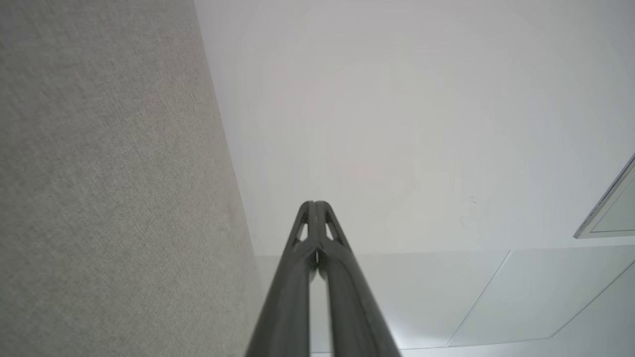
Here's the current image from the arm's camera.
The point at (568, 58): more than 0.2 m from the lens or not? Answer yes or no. yes
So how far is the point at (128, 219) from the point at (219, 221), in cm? 15.9 cm
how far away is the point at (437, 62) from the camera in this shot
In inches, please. 18.1 in
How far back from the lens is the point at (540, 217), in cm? 65.8 cm
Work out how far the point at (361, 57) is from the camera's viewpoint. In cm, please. 48.4 cm
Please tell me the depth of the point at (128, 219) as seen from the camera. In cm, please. 17.7 cm
